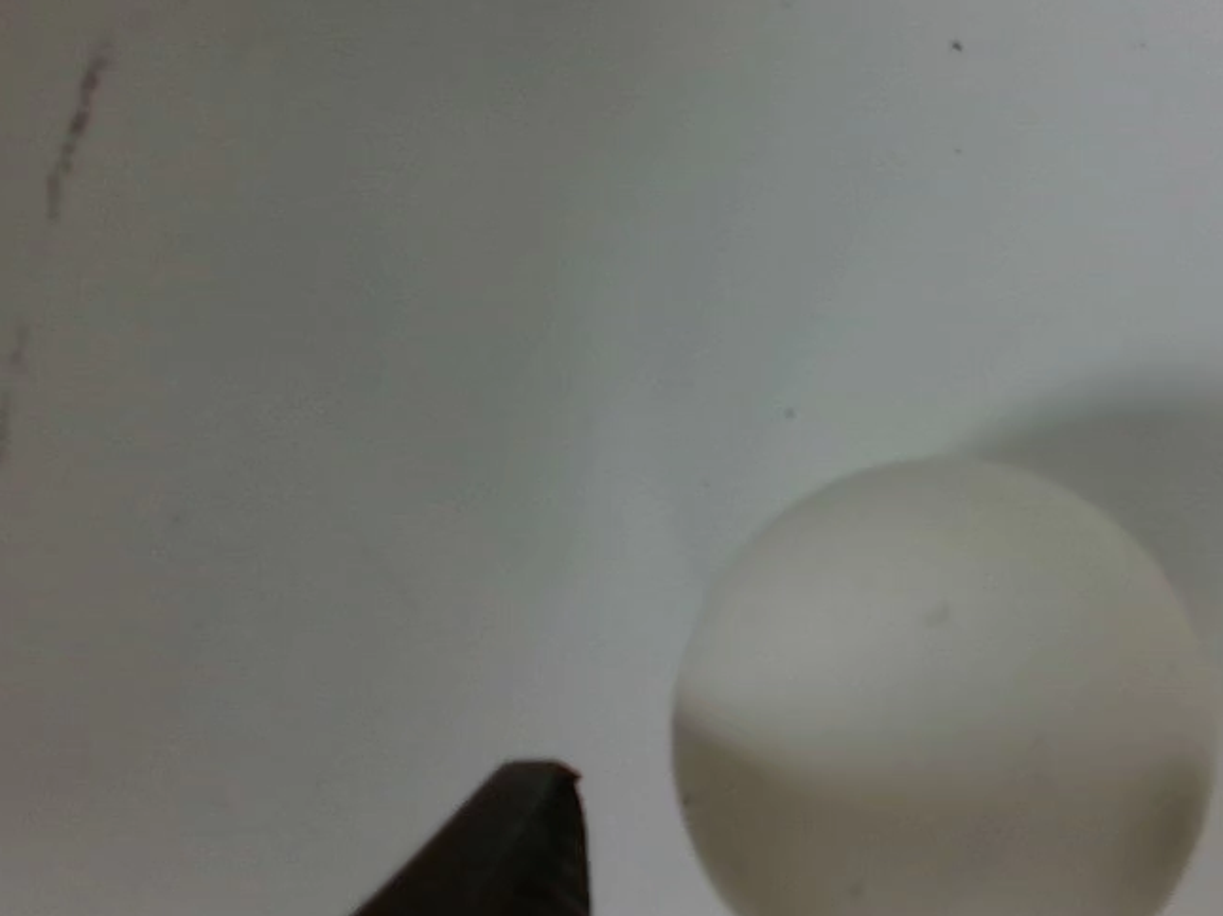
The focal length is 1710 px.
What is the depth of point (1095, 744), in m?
0.112
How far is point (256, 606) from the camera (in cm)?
14.8
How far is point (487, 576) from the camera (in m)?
0.148
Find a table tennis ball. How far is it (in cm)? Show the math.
Position in the image: (945, 697)
Edges: (674, 717), (1212, 754)
Span in pixels = √((1212 − 674)² + (754 − 717)²) = 539 px
Actual span ≈ 3.7 cm
Depth = focal length × actual span / span in pixels = 1710 × 3.7 / 539 = 11.7 cm
